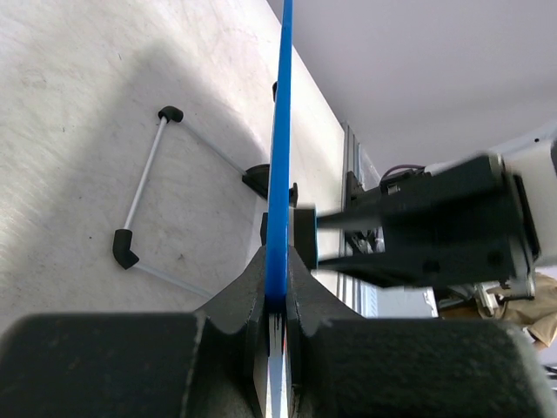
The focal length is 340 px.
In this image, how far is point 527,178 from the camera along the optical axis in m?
0.19

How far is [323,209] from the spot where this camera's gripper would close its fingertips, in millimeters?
396

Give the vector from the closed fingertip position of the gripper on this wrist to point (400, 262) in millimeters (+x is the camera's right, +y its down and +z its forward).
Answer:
(75, 12, 58)

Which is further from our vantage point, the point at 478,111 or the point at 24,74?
the point at 478,111

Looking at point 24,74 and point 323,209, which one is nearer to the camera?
point 24,74

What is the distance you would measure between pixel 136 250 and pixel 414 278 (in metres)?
0.18

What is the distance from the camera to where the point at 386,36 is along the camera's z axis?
0.72 m

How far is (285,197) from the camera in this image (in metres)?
0.11

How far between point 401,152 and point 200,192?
739 millimetres

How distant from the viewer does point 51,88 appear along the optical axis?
8.50 inches

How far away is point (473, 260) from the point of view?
0.19 metres

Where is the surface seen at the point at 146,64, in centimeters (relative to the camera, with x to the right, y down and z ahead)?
(-11.7, -13.1, 29.6)

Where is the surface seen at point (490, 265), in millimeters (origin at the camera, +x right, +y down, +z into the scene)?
(114, 27, 184)

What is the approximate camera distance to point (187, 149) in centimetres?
30.8

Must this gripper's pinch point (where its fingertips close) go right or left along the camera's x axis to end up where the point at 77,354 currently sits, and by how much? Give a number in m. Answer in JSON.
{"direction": "left", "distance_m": 0.017}

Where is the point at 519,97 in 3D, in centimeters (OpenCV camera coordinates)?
(53.8, -26.4, 75.9)

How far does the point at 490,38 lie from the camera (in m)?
0.69

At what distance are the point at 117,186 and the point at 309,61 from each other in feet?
2.17

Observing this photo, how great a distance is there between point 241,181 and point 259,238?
0.06m

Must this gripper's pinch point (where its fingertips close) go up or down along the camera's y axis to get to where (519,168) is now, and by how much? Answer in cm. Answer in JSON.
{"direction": "up", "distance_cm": 4.3}

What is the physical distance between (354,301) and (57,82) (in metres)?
0.44

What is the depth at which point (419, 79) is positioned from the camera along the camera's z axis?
2.539 feet

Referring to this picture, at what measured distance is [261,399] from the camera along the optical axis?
0.08 m

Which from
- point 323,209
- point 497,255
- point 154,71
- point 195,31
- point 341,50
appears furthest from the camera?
point 341,50

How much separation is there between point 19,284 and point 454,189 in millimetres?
240

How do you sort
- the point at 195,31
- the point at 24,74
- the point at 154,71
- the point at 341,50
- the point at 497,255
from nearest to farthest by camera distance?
the point at 497,255
the point at 24,74
the point at 154,71
the point at 195,31
the point at 341,50

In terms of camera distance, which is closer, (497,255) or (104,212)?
(497,255)
